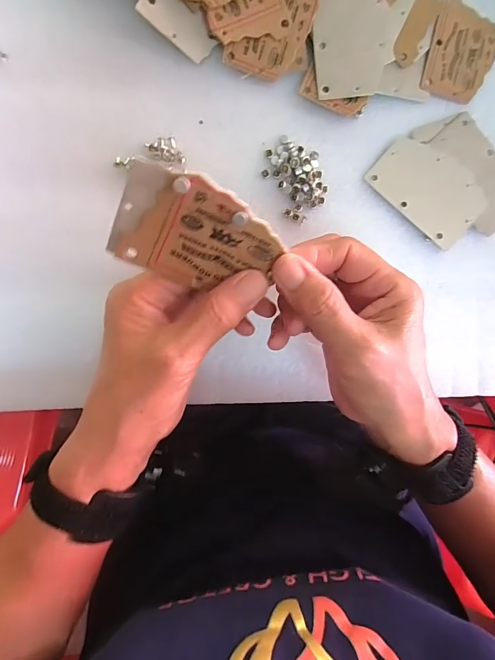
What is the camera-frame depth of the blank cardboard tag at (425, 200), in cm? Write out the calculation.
Edge pixels: (386, 149), (472, 224)
Real size across the view ~ 8.8 cm
Apparent size = sqrt((472 - 386)**2 + (224 - 149)**2) = 114 px
Focal length ~ 360 px
Depth = focal length * real size / apparent size = 360 * 8.8 / 114 = 27.8 cm
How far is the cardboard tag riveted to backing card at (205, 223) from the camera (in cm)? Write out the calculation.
Edge pixels: (124, 186), (284, 252)
Real size across the view ~ 8.6 cm
Apparent size = sqrt((284 - 124)**2 + (252 - 186)**2) = 173 px
Depth = focal length * real size / apparent size = 360 * 8.6 / 173 = 17.9 cm
